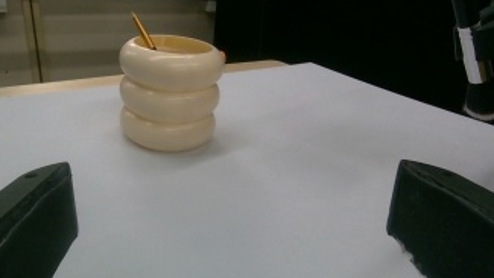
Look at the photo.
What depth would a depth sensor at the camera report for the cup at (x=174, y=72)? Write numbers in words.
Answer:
Eleven inches.
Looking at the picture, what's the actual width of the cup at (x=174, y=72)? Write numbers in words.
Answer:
Four inches.
